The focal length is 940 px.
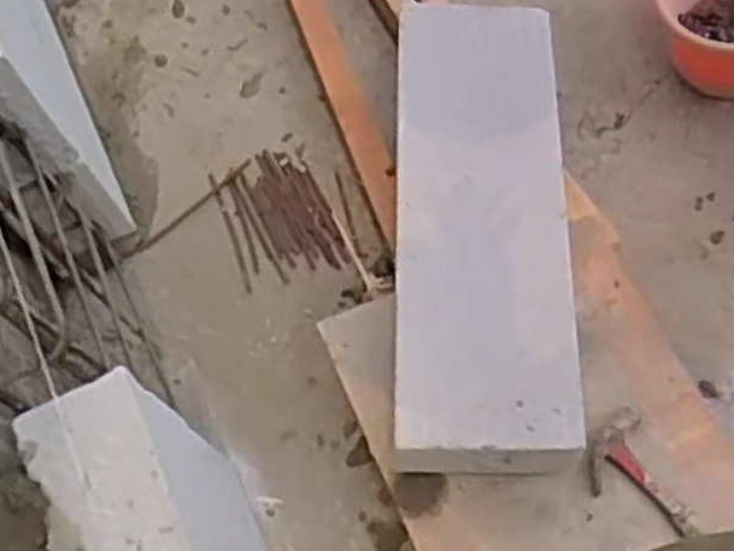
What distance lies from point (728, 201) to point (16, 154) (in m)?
0.918

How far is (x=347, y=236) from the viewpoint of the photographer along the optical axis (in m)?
1.319

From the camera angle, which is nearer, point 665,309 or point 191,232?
point 665,309

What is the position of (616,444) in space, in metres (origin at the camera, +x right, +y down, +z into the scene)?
(0.292, 0.197, 1.077)

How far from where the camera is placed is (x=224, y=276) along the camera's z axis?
1.348 metres

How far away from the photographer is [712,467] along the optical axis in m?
1.086

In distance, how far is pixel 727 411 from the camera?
3.805 feet

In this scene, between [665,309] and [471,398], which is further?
[665,309]

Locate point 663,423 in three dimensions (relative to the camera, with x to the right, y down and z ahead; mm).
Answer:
(357, 178, 1102)

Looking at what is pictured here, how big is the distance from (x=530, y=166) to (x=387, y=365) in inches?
12.01

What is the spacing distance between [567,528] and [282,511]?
1.168 ft

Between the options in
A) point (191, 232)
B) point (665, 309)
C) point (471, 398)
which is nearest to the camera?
point (471, 398)

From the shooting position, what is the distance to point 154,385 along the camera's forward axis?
4.096ft

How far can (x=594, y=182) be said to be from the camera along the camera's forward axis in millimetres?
1309

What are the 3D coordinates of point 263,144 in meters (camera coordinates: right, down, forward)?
(-0.150, -0.197, 1.424)

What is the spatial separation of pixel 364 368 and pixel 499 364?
0.572 feet

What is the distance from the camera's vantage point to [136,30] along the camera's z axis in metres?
1.582

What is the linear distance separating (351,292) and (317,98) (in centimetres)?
33.2

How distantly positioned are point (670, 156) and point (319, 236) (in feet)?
1.720

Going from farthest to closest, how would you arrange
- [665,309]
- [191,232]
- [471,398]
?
[191,232]
[665,309]
[471,398]

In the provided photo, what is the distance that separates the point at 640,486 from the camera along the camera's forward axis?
1061mm

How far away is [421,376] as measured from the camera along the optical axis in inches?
39.29
